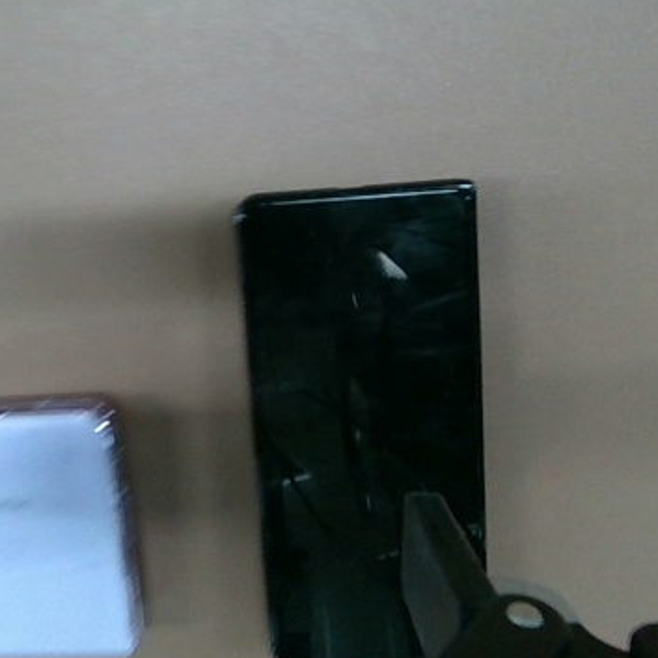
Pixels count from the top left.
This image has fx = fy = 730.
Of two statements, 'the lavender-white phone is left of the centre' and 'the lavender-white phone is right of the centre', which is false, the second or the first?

the second

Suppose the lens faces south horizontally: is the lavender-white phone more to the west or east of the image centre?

east

